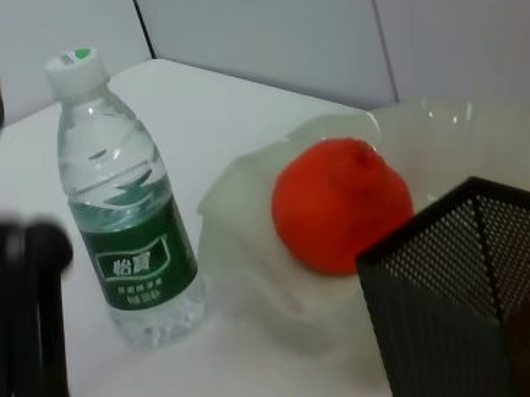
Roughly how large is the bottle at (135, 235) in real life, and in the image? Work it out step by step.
Physical span: about 17.9 cm
Endpoints: (68, 53), (173, 339)
Span in pixels = sqrt((173 - 68)^2 + (339 - 53)^2) = 305 px
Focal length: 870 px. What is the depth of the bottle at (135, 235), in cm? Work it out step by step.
Depth = focal length * physical span / span in pixels = 870 * 17.9 / 305 = 51.1 cm
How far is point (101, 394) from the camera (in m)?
0.493
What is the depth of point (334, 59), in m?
0.752
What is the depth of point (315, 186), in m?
0.522
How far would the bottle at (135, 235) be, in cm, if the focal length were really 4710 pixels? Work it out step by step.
Depth = focal length * physical span / span in pixels = 4710 * 17.9 / 305 = 276.4 cm
